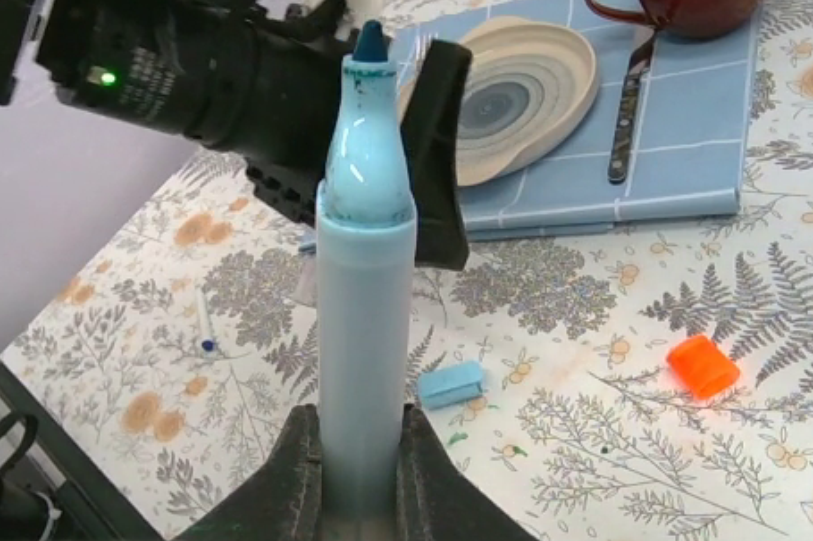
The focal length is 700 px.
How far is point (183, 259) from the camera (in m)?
0.698
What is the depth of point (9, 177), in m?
0.732
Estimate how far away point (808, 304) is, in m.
0.391
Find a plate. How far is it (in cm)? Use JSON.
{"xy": [533, 83], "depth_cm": 59.6}
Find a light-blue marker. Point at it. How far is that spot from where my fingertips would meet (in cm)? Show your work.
Where the fingertips would meet: pixel (365, 426), depth ≈ 14.9 cm
Light-blue marker: pixel (365, 204), depth ≈ 9.4 cm
Forward = object depth - fingertip depth = 9.4 - 14.9 = -5.5 cm
Right of the fingertips ≈ 0.0 cm
Down from the fingertips ≈ -3.7 cm
Distance = sqrt(forward^2 + right^2 + down^2) = sqrt((-5.5)^2 + 0.0^2 + (-3.7)^2) = 6.6 cm
